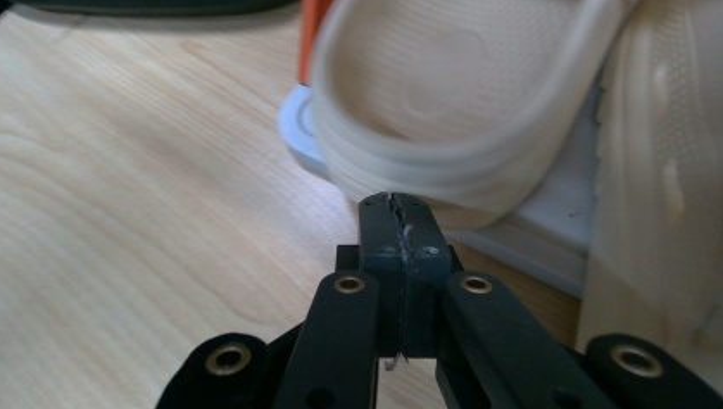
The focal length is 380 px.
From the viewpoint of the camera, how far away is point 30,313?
0.546 ft

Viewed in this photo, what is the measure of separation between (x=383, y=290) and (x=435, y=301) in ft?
0.035

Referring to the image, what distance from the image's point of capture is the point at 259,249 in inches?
6.26

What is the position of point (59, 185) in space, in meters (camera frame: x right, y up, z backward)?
(-0.158, 0.010, -0.194)

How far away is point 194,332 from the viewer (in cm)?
14.9

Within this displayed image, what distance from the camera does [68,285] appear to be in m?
0.169

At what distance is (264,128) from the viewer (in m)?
0.185

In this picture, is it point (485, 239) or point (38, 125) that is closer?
point (485, 239)

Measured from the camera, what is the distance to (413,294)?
76 mm

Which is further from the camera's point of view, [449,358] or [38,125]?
[38,125]

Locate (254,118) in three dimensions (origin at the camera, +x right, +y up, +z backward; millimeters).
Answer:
(-54, 44, -189)

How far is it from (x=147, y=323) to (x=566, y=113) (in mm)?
173

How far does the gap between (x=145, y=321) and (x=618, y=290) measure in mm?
171

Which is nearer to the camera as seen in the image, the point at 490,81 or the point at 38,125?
the point at 490,81

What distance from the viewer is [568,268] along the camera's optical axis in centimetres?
12.6

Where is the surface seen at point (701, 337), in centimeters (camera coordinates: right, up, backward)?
(8.5, -3.3, -9.4)

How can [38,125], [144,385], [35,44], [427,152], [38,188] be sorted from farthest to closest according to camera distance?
[35,44], [38,125], [38,188], [144,385], [427,152]

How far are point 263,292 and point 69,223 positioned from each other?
11.2 centimetres

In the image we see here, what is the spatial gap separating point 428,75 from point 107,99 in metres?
0.192

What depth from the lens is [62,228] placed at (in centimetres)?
18.2

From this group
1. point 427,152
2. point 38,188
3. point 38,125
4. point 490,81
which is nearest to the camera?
point 427,152

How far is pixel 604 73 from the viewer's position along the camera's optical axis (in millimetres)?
150

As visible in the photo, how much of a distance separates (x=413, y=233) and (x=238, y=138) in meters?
0.132
